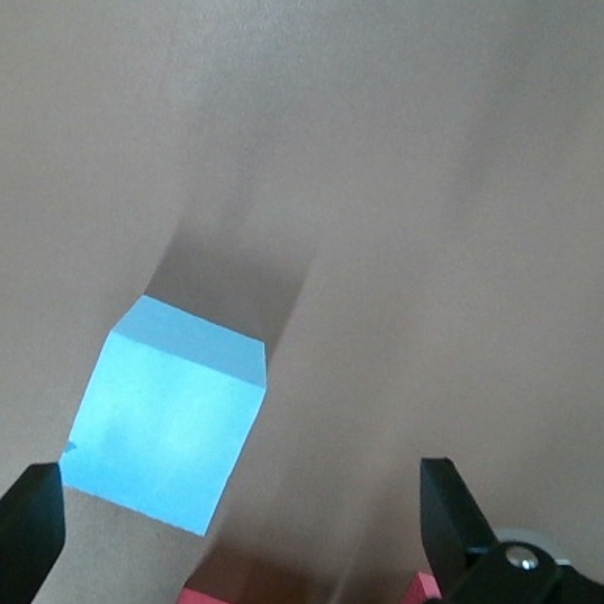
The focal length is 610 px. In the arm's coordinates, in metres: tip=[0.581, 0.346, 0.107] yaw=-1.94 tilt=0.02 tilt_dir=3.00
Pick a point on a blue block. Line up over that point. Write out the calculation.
Blue block: pixel (176, 390)
Where the gripper would land: (249, 397)
Gap right in the picture ≈ -0.026 m
Gap up in the picture ≈ 0.004 m
Picture right, in the arm's axes = (cos(yaw), sin(yaw)) = (cos(-1.94), sin(-1.94)) = (-0.361, -0.933)
Picture up, in the arm's axes = (-sin(yaw), cos(yaw)) = (0.933, -0.361)
Move = gap right * picture right + gap up * picture up = -0.026 * (-0.361, -0.933) + 0.004 * (0.933, -0.361) = (0.013, 0.023) m
Target = tip + move = (0.581, 0.346) + (0.013, 0.023) = (0.594, 0.369) m
Distance to move = sqrt(0.013^2 + 0.023^2) = 0.026 m
Lined up already (within 0.02 m)? 0.026 >= 0.02, so no
